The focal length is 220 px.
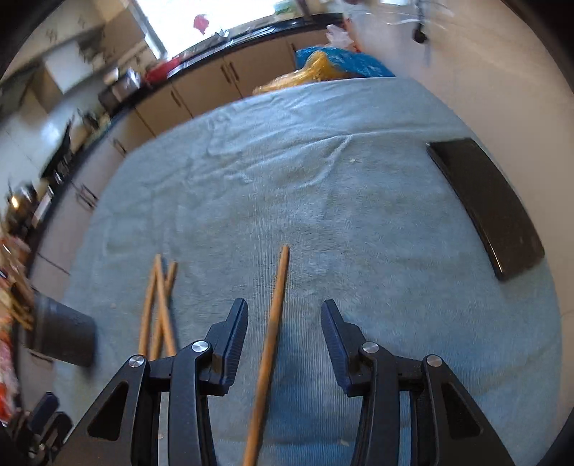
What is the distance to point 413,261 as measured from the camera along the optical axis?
0.142 metres

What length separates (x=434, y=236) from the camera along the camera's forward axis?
0.146 m

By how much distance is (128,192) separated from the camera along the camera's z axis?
326mm

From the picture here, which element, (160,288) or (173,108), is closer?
(160,288)

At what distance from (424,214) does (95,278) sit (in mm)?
421

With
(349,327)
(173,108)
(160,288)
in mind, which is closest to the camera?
(349,327)

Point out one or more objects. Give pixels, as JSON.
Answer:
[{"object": "black phone", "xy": [484, 204]}]

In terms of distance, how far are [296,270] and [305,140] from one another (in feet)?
0.531

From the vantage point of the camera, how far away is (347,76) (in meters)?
0.568

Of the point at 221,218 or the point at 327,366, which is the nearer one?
the point at 327,366

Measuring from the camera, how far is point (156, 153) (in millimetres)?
366

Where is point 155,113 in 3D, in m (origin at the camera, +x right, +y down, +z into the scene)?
(-0.876, -0.922, 1.120)

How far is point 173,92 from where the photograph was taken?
1016 millimetres

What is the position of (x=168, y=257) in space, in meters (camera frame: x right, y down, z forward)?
(-0.122, 0.011, 0.212)

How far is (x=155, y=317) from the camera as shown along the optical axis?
18.1cm

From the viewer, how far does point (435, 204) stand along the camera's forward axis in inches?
6.18

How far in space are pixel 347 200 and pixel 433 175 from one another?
97 millimetres

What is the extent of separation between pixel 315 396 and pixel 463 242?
0.162m
